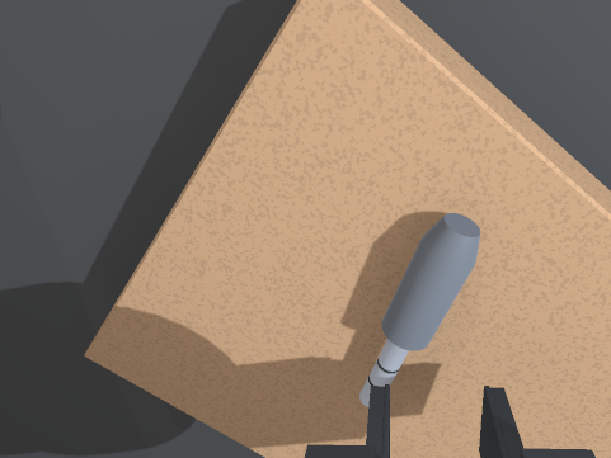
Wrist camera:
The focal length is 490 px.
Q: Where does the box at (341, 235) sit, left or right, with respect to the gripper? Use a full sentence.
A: From the hand's current position, the box at (341, 235) is to the left.
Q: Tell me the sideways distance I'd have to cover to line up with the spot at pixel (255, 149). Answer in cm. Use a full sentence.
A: The left/right displacement of the spot at pixel (255, 149) relative to the tool tip is 4.3 cm left.
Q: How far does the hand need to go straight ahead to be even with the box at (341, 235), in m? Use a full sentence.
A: Ignoring sideways offset, the box at (341, 235) is ahead of the fingertips along the tool axis by 0.009 m.
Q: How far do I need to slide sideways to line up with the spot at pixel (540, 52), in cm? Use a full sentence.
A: The horizontal offset in the image from the tool tip to the spot at pixel (540, 52) is 2.2 cm right.
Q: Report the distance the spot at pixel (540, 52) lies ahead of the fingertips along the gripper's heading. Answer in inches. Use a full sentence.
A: To be level with the spot at pixel (540, 52), the gripper must still advance 0.8 in.
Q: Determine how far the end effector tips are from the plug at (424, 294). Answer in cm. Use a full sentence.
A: The plug at (424, 294) lies roughly 3.8 cm from the fingertips.
